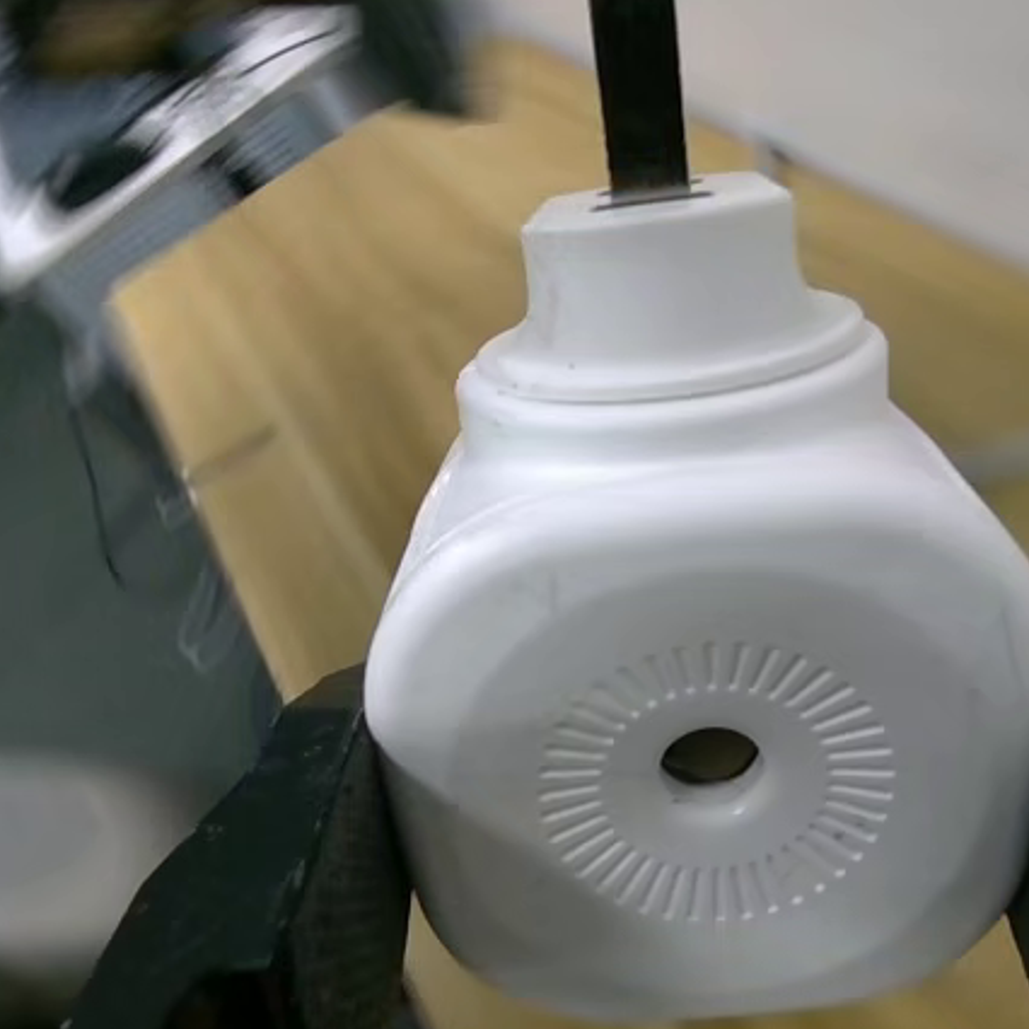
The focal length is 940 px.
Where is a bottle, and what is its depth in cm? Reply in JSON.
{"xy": [713, 663], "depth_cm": 7.3}
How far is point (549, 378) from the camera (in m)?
0.074
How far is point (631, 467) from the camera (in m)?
0.072
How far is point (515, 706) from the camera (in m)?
0.075
